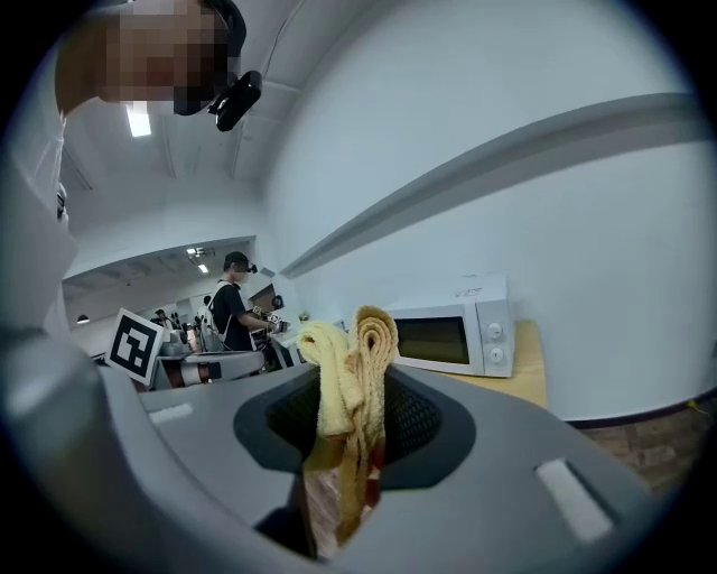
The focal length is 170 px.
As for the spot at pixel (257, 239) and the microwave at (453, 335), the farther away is the spot at pixel (257, 239).
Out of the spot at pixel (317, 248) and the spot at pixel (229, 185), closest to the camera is the spot at pixel (317, 248).
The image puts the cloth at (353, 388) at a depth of 8 cm.
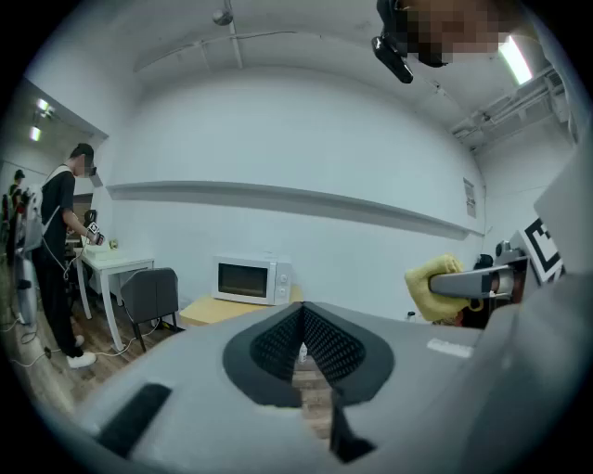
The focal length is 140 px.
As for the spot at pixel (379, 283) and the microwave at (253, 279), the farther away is the spot at pixel (379, 283).
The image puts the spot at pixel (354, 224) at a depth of 121 cm.
